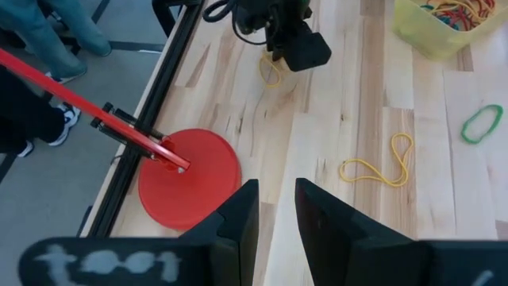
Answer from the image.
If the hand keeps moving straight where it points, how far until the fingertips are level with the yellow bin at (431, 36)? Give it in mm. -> 326
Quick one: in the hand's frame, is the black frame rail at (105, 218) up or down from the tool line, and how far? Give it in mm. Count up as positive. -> -162
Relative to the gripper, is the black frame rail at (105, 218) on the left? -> Yes.
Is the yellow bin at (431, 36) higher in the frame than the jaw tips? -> Yes.
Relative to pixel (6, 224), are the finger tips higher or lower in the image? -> Higher.
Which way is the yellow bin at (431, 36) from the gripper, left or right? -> right
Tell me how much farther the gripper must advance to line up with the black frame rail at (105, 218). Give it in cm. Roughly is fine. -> 20
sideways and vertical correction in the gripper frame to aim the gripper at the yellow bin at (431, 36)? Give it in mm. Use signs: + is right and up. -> [257, 81]
